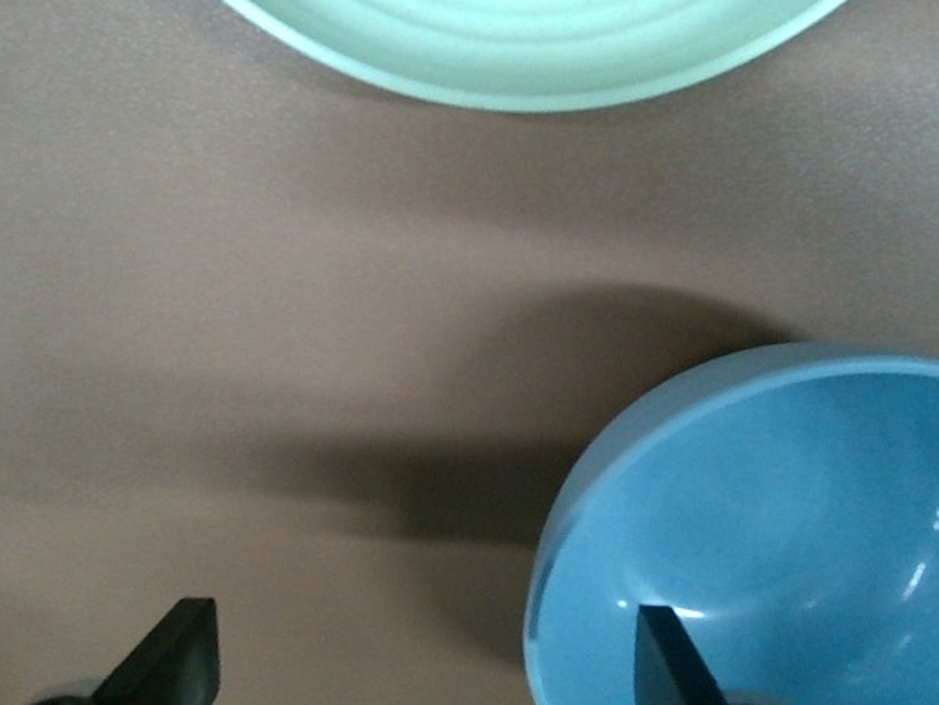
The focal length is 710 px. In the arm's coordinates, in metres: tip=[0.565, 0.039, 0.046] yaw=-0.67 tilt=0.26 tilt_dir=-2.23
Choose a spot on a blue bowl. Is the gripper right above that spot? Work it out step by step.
Blue bowl: pixel (835, 508)
Going straight down, the gripper lands at: (437, 521)
Offset right in the image ≈ 0.114 m
Offset up in the image ≈ 0.007 m
Image right, in the arm's axes = (cos(yaw), sin(yaw)) = (cos(-0.67), sin(-0.67)) = (0.784, -0.621)
Image up, in the arm's axes = (-sin(yaw), cos(yaw)) = (0.621, 0.784)
Move = offset right * image right + offset up * image up = 0.114 * (0.784, -0.621) + 0.007 * (0.621, 0.784) = (0.094, -0.065) m
Goal = tip + move = (0.565, 0.039) + (0.094, -0.065) = (0.659, -0.026) m
Length of the move = sqrt(0.094^2 + (-0.065)^2) = 0.114 m
Lined up (within 0.02 m)? 0.114 >= 0.02, so no
